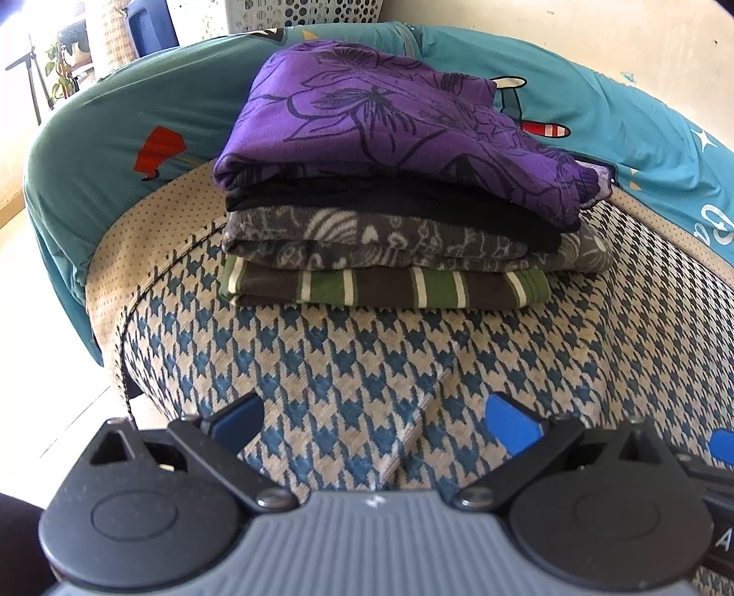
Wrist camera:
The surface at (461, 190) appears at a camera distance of 20 cm.
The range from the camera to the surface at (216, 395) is 20 cm.
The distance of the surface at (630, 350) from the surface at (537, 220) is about 14 cm.
